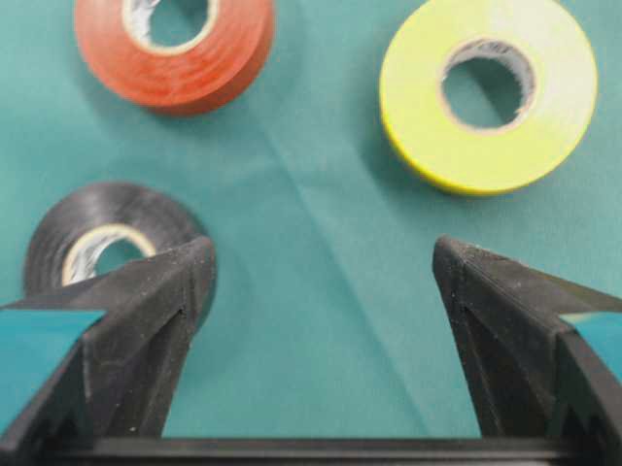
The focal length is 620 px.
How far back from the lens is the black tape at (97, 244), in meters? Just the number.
0.236
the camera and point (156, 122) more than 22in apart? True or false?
False.
